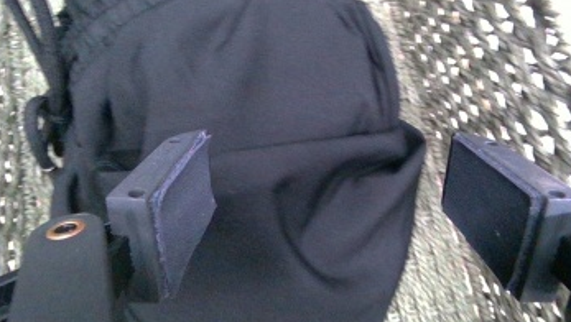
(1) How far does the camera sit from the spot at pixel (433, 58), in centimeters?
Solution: 20.5 centimeters.
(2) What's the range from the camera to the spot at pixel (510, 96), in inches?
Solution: 5.9 inches.
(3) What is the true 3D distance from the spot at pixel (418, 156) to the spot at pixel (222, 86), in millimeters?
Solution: 100 millimeters.
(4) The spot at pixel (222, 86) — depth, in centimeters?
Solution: 13.5 centimeters.
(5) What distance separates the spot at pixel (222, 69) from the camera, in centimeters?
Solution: 14.5 centimeters.
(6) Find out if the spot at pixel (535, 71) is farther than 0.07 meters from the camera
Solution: Yes.
